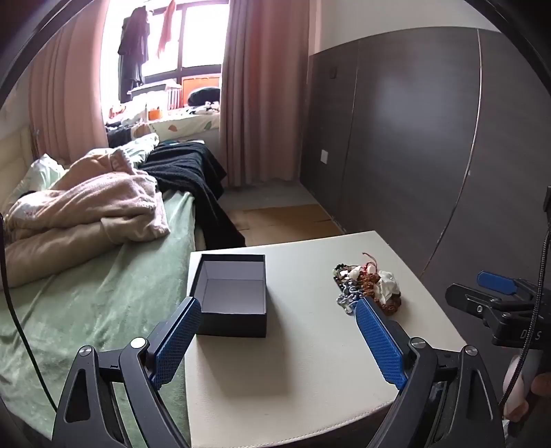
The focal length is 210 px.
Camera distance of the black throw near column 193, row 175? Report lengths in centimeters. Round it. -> around 70 cm
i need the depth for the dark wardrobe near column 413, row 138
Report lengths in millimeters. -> around 607 mm
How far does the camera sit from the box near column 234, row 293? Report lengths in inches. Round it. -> around 13 in
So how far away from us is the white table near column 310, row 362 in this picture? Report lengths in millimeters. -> around 236 mm
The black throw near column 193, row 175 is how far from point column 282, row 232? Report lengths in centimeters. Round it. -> around 64 cm
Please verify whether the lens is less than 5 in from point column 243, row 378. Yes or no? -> no
